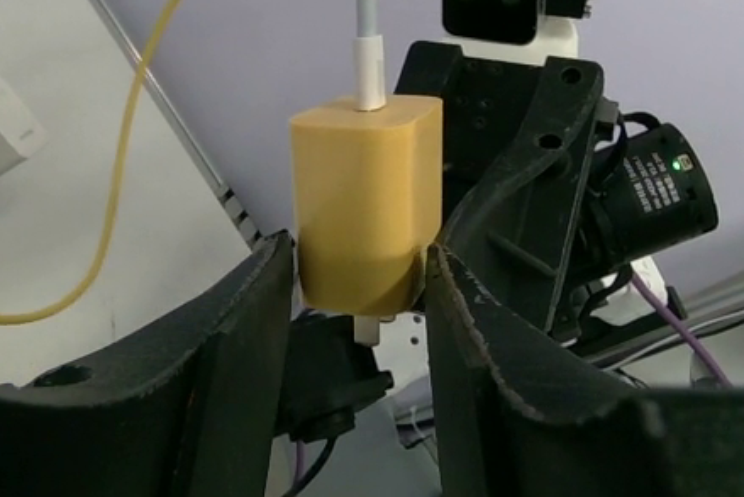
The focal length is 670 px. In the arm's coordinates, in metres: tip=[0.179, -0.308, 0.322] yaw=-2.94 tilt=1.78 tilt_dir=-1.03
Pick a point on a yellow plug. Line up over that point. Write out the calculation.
Yellow plug: at (365, 165)
Spot straight below the gripper: (357, 256)
Error right in the image ~ -0.020 m
Error up in the image ~ -0.003 m
Image right, in the arm's axes = (cos(yaw), sin(yaw)) = (cos(-2.94), sin(-2.94)) = (-0.980, -0.200)
Image up, in the arm's axes = (-sin(yaw), cos(yaw)) = (0.200, -0.980)
Move = error right * image right + error up * image up = -0.020 * (-0.980, -0.200) + (-0.003) * (0.200, -0.980) = (0.019, 0.007) m
Target = tip + move = (0.179, -0.308) + (0.019, 0.007) = (0.198, -0.301) m
Length of the move = sqrt(0.019**2 + 0.007**2) = 0.02025 m
Lined up before moving (within 0.02 m)? 0.02025 >= 0.02, so no
